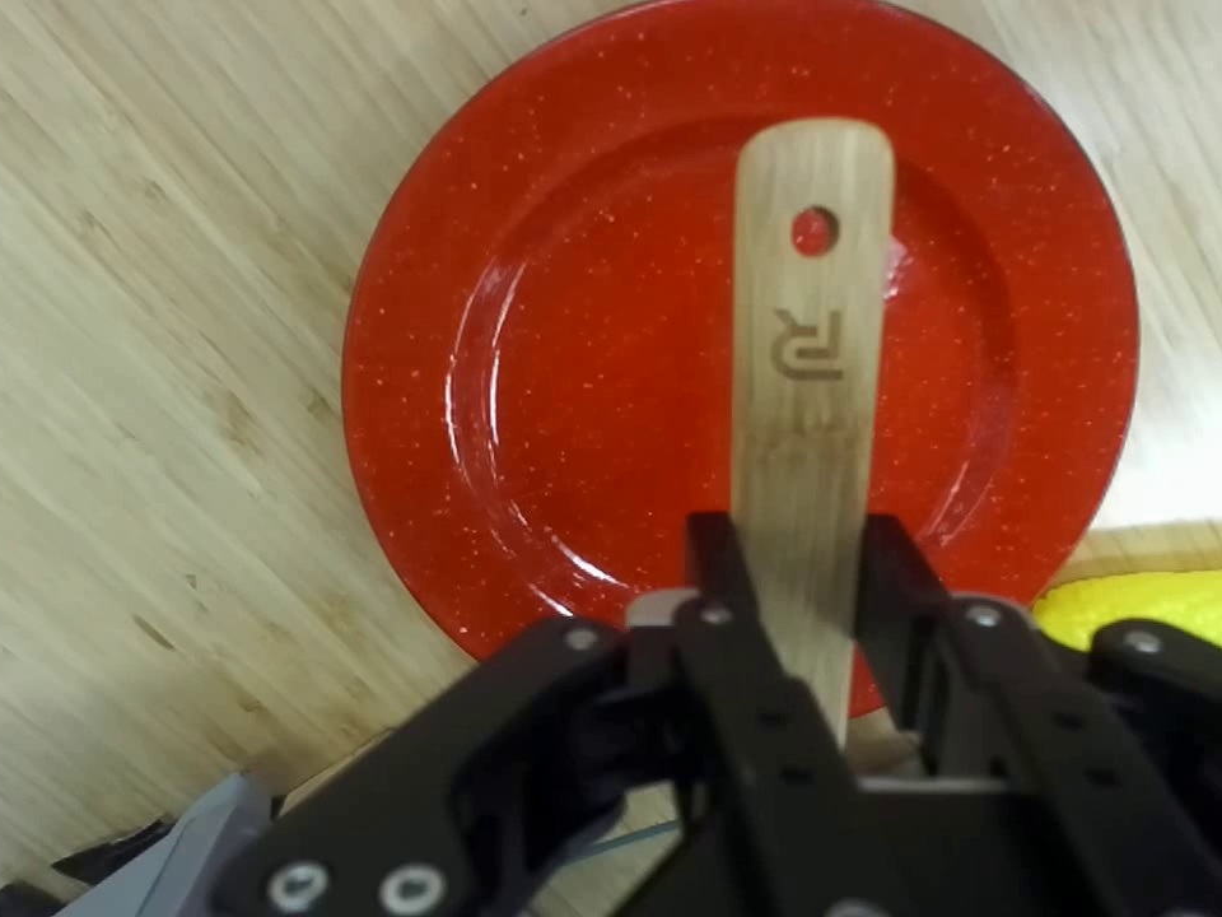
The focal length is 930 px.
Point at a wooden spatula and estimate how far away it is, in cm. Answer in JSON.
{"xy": [817, 163], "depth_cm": 14.5}
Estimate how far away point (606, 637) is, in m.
0.120
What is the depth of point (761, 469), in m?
0.161
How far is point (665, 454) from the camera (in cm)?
33.6
